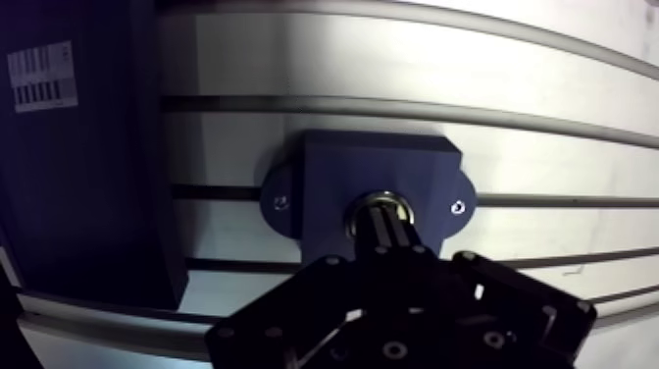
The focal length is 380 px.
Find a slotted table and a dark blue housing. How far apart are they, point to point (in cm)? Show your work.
Slotted table: at (549, 107), depth: about 18.1 cm
Dark blue housing: at (324, 177), depth: about 17.2 cm
Difference in the image plane: about 13.6 cm
Depth difference = 18.1 - 17.2 = 0.9 cm
Distance = sqrt(difference in the image plane^2 + depth difference^2) = sqrt(13.6^2 + 0.9^2) = 13.6 cm
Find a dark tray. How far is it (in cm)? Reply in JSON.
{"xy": [77, 177], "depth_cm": 18.7}
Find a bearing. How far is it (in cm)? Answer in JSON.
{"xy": [376, 199], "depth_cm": 17.3}
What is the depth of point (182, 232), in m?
0.213
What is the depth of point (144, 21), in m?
0.145
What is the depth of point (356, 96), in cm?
17.9
